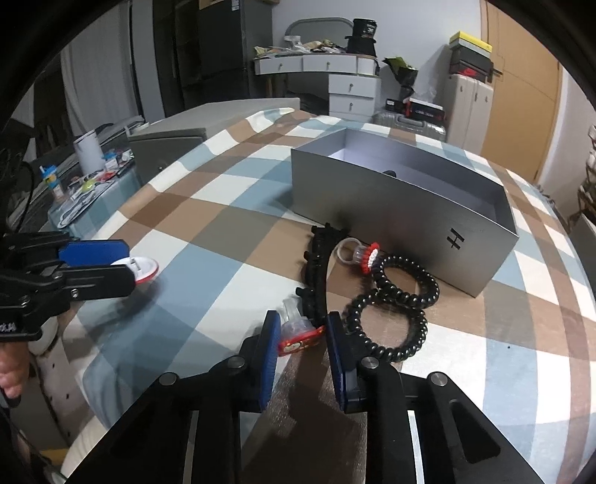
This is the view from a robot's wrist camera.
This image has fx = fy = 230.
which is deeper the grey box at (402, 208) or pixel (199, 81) Pixel (199, 81).
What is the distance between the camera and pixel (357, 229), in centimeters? 18.0 cm.
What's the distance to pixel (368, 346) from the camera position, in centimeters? 11.7 cm.
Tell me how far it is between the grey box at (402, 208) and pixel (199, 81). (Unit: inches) 97.5 in.
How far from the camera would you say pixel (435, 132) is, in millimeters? 1054 mm.
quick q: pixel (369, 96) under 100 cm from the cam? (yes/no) No.
